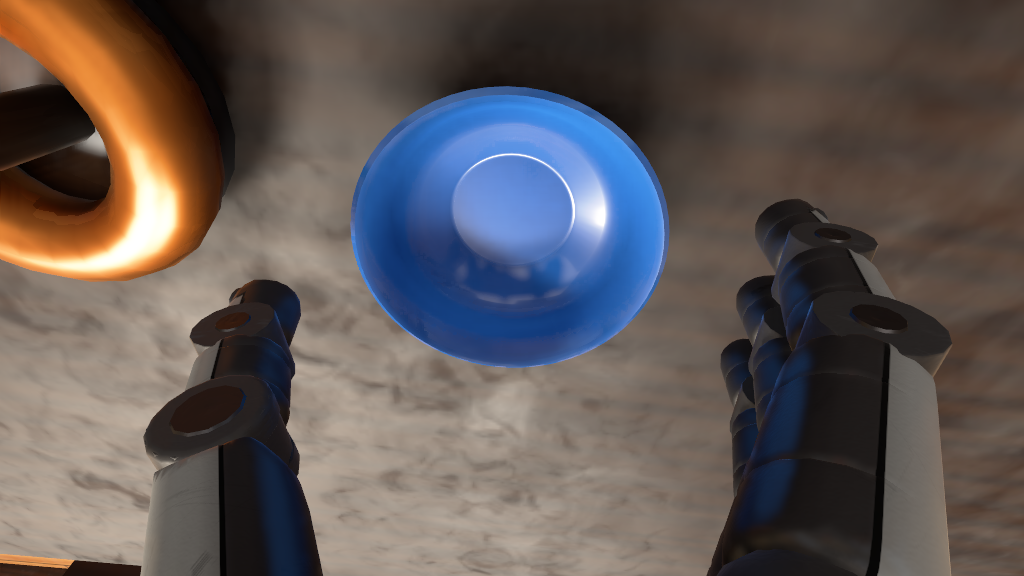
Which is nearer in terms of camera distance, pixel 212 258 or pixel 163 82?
pixel 163 82

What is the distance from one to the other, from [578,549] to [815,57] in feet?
1.171

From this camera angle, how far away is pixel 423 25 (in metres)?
0.152

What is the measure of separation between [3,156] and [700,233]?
9.58 inches

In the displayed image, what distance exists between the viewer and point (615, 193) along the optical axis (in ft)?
0.547

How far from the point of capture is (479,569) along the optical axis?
384 millimetres

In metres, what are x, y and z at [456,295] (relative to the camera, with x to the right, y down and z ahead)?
(-0.024, 0.003, 0.196)

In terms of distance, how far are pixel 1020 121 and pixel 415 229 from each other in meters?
0.227

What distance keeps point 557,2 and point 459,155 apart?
0.060 metres

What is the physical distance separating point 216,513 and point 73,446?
1.179 ft

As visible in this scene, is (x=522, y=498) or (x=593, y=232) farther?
(x=522, y=498)

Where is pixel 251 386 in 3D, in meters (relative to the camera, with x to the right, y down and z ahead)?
(-0.053, 0.020, 0.091)

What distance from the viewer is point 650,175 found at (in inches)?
5.37

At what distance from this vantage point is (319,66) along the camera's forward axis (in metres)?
0.161

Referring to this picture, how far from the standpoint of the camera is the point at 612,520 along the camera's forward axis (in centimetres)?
32.9

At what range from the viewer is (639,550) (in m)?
0.353

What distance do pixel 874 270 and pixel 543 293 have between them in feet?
0.413

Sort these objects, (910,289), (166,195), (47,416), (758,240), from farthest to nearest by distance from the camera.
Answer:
(47,416) → (910,289) → (166,195) → (758,240)

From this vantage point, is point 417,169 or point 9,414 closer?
point 417,169

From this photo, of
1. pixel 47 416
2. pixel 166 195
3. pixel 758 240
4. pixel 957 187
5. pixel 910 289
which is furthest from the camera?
pixel 47 416

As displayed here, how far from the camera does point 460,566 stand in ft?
1.255

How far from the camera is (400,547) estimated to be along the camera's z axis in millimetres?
368

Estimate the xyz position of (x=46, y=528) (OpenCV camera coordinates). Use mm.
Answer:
(-394, 204, 377)
